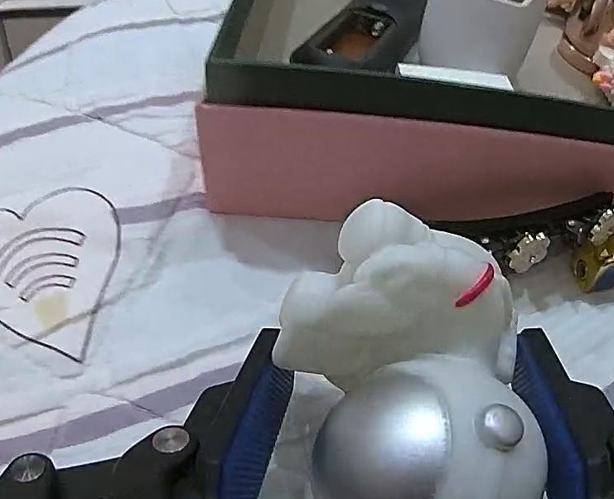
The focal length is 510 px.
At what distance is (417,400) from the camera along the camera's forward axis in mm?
85

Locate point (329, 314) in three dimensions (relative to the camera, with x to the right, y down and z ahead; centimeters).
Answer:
(0.4, 1.3, 10.5)

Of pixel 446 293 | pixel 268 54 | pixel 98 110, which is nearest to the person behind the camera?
pixel 446 293

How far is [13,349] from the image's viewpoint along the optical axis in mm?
136

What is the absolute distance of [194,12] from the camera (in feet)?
0.851

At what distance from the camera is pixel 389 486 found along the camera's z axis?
7.7 centimetres

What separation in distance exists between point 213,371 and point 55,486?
0.226 feet

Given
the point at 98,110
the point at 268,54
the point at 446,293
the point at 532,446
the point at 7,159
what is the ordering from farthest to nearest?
the point at 268,54
the point at 98,110
the point at 7,159
the point at 446,293
the point at 532,446

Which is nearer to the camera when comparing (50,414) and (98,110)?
(50,414)

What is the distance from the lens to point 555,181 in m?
0.156

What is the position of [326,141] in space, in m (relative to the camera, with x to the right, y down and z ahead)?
(0.006, -0.032, 0.149)

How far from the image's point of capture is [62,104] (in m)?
0.202

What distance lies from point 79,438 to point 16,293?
0.054m

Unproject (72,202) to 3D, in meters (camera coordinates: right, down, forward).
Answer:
(-0.085, -0.015, 0.170)

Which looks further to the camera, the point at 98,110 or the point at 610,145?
the point at 98,110

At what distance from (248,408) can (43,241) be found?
108 millimetres

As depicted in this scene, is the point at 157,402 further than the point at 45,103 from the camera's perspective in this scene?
No

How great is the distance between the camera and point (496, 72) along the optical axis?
0.204 metres

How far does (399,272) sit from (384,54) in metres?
0.142

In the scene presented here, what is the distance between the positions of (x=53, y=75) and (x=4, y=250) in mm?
104

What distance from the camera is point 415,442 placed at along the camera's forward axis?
79 millimetres

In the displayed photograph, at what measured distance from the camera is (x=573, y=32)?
0.245 m

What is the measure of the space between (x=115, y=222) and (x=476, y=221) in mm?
120
